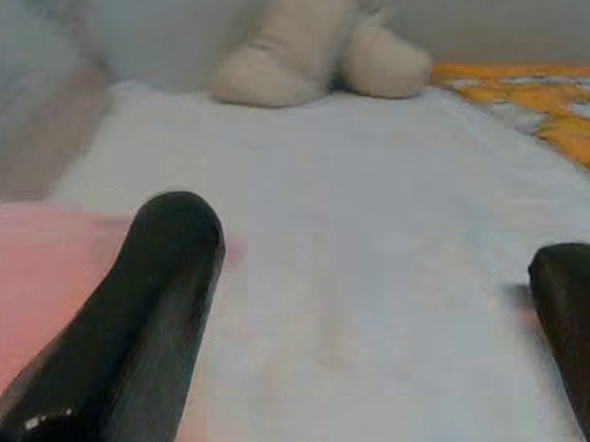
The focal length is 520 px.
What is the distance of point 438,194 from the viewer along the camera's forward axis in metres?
0.672

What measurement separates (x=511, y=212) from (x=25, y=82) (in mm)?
675

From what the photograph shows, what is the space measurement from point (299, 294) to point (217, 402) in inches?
5.44

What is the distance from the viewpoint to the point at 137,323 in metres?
0.069

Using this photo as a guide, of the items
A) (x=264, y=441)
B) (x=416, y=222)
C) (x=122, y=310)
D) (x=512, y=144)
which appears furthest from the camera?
(x=512, y=144)

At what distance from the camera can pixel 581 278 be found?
0.272ft

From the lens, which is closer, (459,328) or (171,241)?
(171,241)

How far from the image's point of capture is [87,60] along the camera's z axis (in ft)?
3.389

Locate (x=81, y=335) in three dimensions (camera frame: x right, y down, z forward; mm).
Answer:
(-26, 14, 67)

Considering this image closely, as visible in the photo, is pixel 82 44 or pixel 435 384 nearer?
pixel 435 384

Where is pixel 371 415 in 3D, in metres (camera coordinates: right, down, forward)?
(0.051, 0.131, 0.351)

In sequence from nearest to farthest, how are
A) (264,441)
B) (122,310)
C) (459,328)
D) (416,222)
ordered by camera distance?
(122,310)
(264,441)
(459,328)
(416,222)

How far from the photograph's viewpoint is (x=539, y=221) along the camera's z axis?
0.604 metres

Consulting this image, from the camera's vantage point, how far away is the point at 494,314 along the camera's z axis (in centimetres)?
44.5

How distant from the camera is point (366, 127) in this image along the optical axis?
2.969 ft

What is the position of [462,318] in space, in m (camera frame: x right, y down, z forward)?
(0.143, 0.084, 0.440)

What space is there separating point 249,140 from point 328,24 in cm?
34.1

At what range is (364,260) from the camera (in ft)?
1.725

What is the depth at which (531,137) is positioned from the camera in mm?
858

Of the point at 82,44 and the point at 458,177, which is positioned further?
the point at 82,44

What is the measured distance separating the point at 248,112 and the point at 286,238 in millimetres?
475

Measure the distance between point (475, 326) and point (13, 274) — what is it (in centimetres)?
33.8
